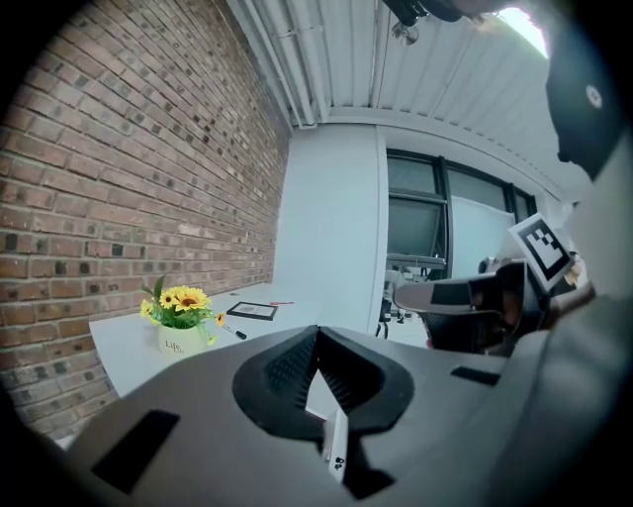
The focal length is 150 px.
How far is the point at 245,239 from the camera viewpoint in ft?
3.48

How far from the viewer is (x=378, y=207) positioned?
1.44 m

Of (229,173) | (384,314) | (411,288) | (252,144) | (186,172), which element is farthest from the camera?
(384,314)

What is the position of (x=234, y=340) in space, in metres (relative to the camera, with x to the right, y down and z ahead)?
(-0.244, 0.266, 0.390)

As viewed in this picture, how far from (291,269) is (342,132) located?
5.862 ft

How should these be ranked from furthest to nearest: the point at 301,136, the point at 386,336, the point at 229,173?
the point at 301,136 → the point at 386,336 → the point at 229,173

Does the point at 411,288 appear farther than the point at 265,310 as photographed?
No

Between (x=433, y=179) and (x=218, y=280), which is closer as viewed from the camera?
(x=218, y=280)

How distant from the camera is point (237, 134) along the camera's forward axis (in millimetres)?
770

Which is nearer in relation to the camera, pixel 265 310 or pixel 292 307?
pixel 265 310

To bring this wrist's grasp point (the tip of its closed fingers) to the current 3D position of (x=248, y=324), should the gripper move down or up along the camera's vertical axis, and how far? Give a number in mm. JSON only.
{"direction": "down", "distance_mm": 217}

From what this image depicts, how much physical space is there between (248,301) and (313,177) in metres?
1.41

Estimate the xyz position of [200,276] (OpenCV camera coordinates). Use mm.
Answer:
(-600, 124, 672)

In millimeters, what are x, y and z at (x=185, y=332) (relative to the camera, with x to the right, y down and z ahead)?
(-301, 184, 260)

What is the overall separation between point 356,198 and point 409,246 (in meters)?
0.95

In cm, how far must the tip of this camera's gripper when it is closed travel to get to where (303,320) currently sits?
57.5

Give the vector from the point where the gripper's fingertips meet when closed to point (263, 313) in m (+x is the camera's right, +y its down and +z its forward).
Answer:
(-0.231, 0.210, 0.501)

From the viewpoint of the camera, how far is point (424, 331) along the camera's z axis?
128.9 cm

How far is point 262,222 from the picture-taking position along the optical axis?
4.189 ft

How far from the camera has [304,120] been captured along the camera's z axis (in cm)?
143.4

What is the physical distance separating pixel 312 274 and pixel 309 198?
0.81 m

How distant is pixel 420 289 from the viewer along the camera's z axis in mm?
127

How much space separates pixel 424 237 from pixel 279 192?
189.0 centimetres

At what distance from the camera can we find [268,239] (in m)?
1.41

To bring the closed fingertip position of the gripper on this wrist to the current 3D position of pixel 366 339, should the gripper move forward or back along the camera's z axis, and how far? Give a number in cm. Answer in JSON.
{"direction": "back", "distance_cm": 2.6}

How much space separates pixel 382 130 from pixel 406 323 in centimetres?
234.7

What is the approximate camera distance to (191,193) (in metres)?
0.57
